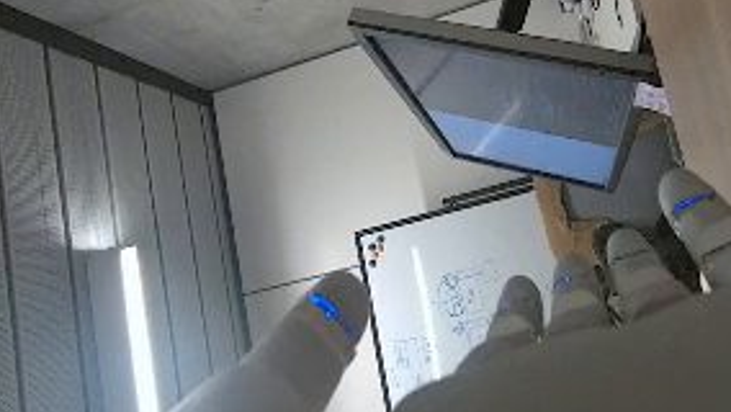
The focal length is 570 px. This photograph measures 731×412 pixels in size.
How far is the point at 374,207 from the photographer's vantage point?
2406 mm

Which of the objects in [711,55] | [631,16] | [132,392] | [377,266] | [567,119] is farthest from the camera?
[377,266]

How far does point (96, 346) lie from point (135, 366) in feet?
0.480

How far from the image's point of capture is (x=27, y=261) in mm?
1725

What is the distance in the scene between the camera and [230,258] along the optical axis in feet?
8.463

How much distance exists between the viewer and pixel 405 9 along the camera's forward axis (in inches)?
89.25

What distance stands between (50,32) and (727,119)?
2088 mm

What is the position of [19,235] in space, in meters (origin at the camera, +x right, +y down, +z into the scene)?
(-0.946, 0.072, 1.712)

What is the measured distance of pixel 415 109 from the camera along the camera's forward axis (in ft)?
3.226

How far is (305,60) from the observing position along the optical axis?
2574mm

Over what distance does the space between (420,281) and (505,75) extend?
1451mm

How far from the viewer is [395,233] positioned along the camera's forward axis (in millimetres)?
2152

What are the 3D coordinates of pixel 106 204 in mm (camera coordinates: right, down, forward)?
(-847, -7, 2021)

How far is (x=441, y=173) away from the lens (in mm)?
2325

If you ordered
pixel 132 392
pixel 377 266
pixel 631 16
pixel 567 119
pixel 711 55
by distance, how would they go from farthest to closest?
pixel 377 266, pixel 132 392, pixel 631 16, pixel 567 119, pixel 711 55

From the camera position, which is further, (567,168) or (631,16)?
(631,16)

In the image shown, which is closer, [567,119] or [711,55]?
[711,55]

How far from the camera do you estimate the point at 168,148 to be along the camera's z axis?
2.377 metres

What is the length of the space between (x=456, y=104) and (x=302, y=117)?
5.689 feet

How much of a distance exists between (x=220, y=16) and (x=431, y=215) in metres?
1.003

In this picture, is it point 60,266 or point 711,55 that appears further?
point 60,266

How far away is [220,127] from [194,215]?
0.462 metres

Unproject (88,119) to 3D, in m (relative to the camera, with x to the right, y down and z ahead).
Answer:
(-0.912, -0.270, 2.030)
